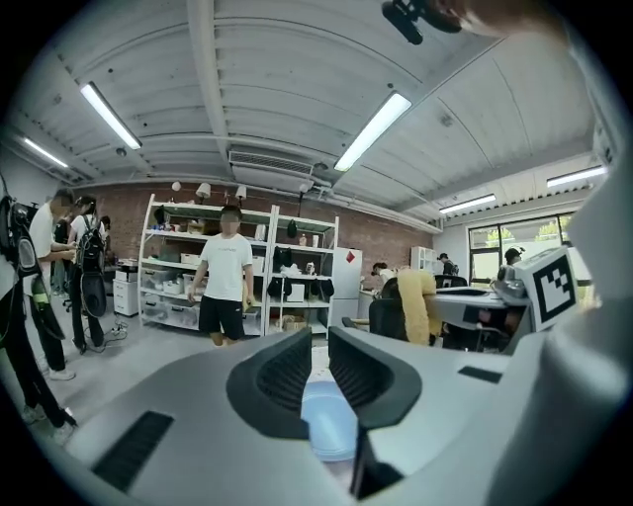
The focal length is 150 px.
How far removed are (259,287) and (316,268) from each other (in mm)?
1048

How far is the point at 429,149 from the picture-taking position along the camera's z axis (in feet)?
4.745

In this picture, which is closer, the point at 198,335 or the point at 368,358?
the point at 368,358

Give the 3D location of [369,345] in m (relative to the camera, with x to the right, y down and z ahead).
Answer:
(0.030, 0.052, 0.073)

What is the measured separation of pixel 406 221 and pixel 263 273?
3.404 m

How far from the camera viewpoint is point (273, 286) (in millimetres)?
1916

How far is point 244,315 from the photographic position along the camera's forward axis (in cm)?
173.5

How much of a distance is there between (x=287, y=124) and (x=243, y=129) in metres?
0.601

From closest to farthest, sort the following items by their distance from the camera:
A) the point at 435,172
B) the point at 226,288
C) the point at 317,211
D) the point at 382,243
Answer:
the point at 226,288, the point at 435,172, the point at 317,211, the point at 382,243

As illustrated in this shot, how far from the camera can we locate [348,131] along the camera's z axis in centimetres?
150.3

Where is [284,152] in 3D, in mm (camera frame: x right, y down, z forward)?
(-467, -1507, 1943)

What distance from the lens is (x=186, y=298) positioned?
1570mm

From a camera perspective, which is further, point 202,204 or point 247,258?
point 202,204

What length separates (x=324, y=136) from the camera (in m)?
1.629

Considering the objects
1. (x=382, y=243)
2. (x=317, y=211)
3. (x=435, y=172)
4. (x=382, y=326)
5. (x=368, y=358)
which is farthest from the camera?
(x=382, y=243)

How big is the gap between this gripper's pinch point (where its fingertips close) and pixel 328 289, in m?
2.064

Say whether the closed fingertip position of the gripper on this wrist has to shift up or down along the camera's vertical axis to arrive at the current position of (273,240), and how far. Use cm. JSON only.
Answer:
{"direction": "up", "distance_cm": 22.7}

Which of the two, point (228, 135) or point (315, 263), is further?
point (315, 263)

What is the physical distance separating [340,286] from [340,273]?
20.3cm

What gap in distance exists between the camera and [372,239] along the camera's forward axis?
124.91 inches

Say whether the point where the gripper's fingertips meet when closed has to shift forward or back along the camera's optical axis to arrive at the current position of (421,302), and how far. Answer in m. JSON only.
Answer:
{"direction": "forward", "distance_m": 0.033}

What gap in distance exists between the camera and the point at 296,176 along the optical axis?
7.110 ft

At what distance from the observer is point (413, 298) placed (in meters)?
0.146

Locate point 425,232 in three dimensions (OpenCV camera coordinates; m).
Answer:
(3.249, -0.607, 3.770)

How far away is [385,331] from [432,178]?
8.729 ft

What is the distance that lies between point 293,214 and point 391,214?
2.113 meters

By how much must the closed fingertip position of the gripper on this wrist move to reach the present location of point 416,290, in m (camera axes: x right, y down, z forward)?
(0.107, -0.011, 0.037)
